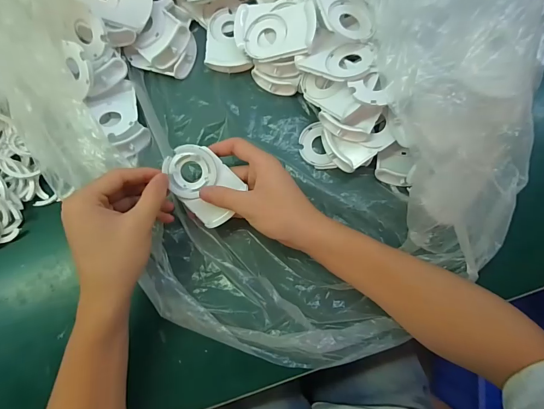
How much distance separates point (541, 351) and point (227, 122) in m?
0.373

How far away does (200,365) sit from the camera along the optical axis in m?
0.323

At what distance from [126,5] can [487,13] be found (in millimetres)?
363

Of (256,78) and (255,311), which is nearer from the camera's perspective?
(255,311)

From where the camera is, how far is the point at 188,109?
0.392 m

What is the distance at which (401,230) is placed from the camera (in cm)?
34.0

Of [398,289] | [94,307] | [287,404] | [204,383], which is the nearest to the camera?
[94,307]

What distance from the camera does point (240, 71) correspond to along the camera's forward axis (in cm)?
39.6

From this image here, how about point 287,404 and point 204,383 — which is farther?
point 287,404

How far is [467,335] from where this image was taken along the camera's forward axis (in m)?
0.268

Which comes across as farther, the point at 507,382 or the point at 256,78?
the point at 256,78

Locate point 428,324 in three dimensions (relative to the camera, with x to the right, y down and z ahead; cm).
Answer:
(14.1, 10.8, 28.4)

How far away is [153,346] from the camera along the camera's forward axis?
33.0 cm

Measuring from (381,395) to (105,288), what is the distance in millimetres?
405

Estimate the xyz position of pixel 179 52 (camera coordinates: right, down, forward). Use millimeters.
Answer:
(-107, -176, 385)

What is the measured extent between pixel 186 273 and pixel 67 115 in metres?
0.196

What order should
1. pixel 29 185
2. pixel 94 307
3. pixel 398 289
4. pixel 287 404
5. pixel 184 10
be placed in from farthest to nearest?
pixel 287 404
pixel 184 10
pixel 29 185
pixel 398 289
pixel 94 307

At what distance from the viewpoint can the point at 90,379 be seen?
0.865ft

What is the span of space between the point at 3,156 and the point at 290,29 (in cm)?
34.1

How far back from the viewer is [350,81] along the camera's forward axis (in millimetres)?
325

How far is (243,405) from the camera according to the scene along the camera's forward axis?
41.9 centimetres

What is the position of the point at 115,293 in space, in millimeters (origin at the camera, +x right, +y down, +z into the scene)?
(-125, 72, 262)

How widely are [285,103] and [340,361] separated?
29.2 cm
